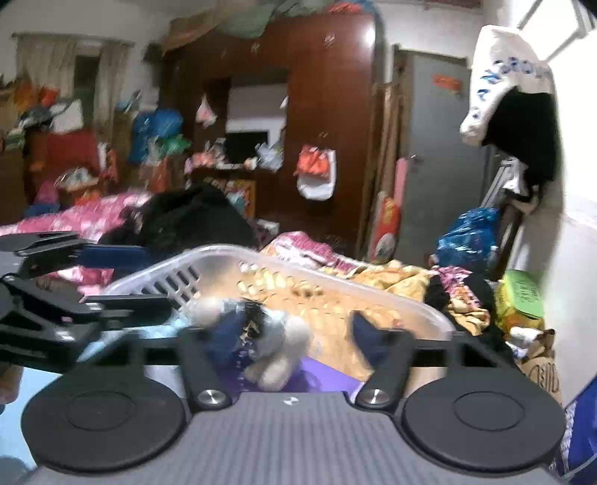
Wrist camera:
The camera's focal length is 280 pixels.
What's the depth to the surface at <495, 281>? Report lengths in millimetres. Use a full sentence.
The z-distance from the camera to the surface at <495, 281> is 1214 millimetres.
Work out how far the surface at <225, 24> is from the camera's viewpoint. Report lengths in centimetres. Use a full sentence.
In this image, the depth of the surface at <225, 24> is roughly 221.8 centimetres.
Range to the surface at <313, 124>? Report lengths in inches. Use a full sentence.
The camera sees the surface at <313, 124> at a depth of 90.0 inches.
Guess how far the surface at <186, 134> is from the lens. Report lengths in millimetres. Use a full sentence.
The surface at <186, 134> lies at roughly 2889 millimetres from the camera.
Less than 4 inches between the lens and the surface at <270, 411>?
Yes
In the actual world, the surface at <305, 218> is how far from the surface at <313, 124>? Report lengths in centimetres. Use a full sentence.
distance from the surface at <305, 218> to the surface at <313, 124> is roughly 86.9 centimetres
